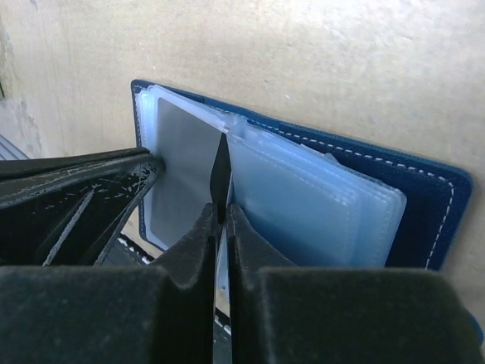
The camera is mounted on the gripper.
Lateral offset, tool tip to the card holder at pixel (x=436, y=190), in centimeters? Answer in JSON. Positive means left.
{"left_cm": -5.8}

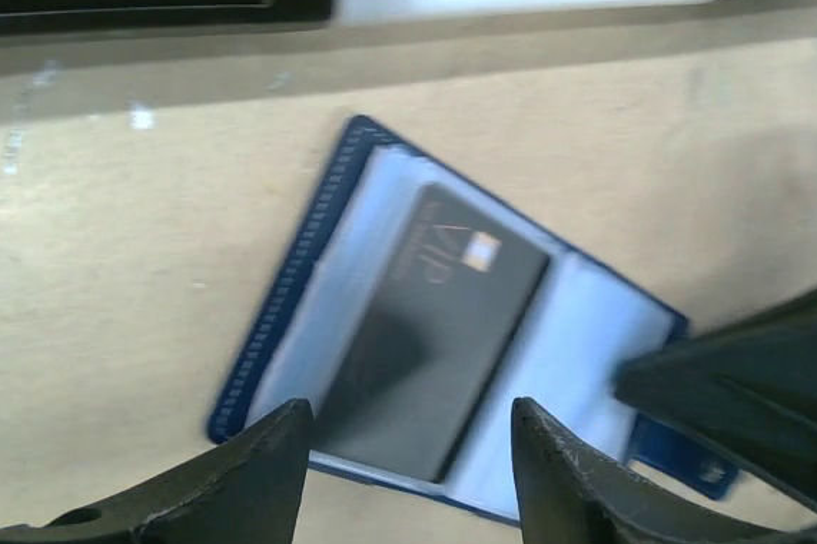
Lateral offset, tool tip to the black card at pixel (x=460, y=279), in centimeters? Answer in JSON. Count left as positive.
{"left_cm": -1.4}

